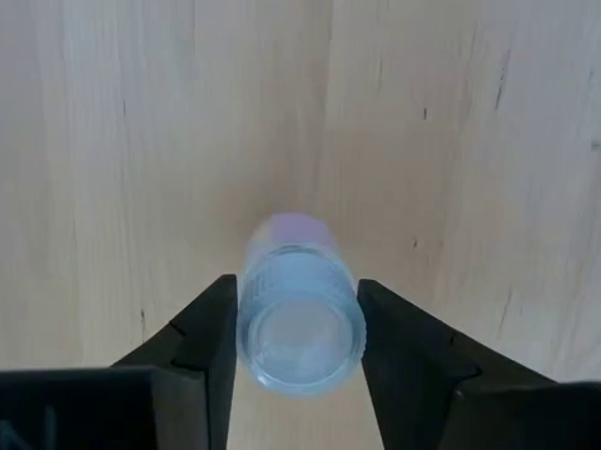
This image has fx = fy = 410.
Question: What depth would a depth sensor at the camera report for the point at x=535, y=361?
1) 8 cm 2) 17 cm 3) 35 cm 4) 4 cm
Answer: 2)

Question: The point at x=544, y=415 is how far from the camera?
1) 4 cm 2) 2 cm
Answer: 1)

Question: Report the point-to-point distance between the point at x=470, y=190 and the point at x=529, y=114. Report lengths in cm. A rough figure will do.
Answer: 3 cm

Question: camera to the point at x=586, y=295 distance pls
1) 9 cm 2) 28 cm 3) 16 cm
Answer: 3)

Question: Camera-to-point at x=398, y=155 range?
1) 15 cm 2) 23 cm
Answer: 1)

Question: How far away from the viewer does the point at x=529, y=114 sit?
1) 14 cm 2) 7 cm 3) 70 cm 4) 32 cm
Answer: 1)

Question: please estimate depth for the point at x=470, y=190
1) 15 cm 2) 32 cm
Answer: 1)

